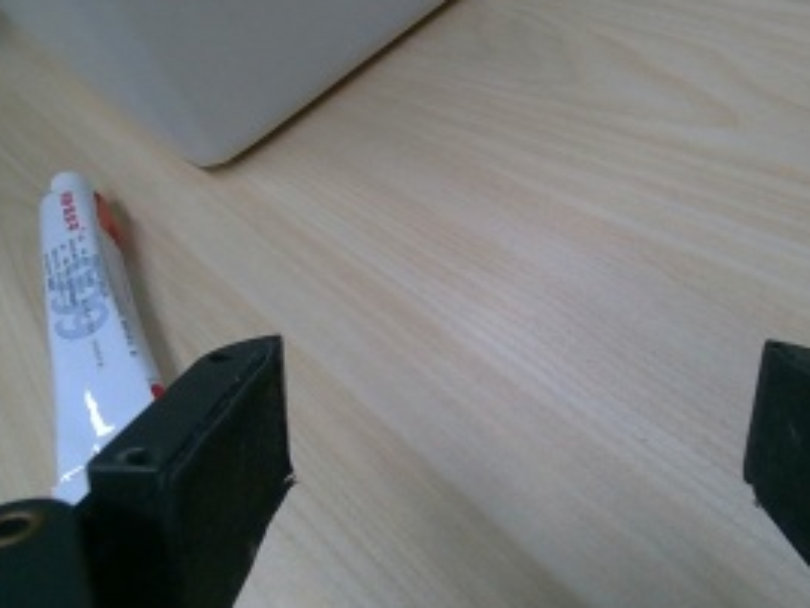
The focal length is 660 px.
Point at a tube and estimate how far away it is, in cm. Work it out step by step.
Location: (107, 385)
Opposite edges: (48, 338), (142, 333)
Size in the image = sqrt((142 - 48)^2 + (338 - 333)^2) = 94 px
Physical size: about 2.7 cm
Distance = focal length * physical size / size in the image = 660 * 2.7 / 94 = 19.0 cm
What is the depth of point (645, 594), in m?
0.124
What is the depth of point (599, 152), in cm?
19.6
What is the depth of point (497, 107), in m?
0.222
